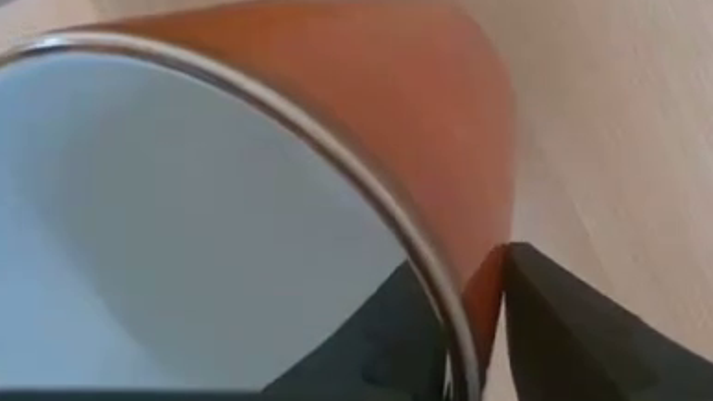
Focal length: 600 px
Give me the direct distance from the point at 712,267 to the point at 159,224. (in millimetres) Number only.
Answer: 180
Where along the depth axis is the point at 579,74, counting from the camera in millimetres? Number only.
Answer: 182
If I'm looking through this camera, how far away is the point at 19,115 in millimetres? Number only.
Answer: 109
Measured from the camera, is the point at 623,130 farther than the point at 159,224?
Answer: yes
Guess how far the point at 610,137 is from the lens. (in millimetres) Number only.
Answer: 189
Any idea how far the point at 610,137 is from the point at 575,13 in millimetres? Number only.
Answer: 42
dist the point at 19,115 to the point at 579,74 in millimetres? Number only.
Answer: 149
